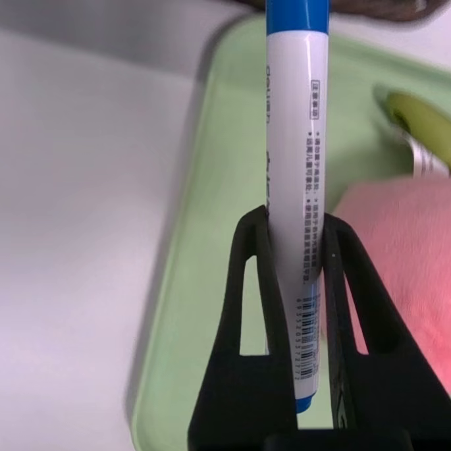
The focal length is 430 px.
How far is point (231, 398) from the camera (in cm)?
7.5
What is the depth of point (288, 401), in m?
0.075
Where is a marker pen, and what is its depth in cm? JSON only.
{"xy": [297, 164], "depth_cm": 11.2}
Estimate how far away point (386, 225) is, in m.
0.197
